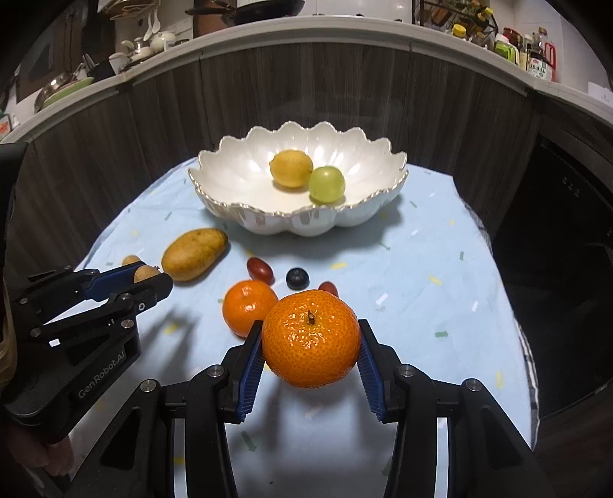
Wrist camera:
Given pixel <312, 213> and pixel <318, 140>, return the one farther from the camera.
Pixel <318, 140>.

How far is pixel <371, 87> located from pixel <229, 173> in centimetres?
About 43.8 centimeters.

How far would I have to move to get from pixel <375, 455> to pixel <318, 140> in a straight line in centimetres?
About 43.4 centimeters.

